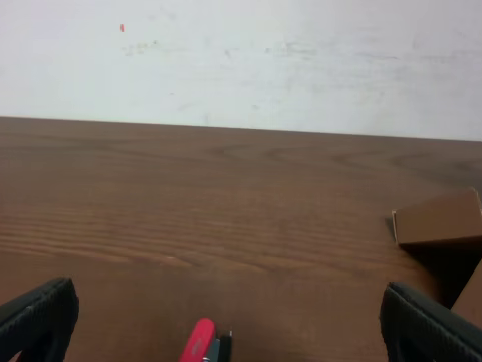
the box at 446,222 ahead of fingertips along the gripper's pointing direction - 170 millimeters
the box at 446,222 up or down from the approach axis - Down
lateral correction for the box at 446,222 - Right
